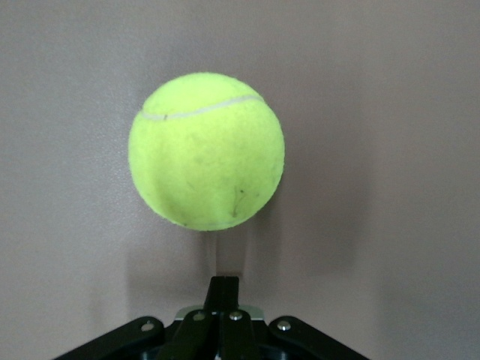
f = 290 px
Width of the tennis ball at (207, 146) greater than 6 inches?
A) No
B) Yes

A

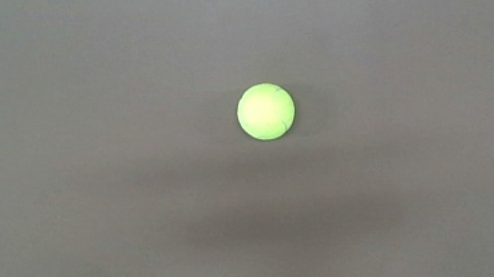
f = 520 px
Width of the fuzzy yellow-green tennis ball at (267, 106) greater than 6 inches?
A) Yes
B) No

B

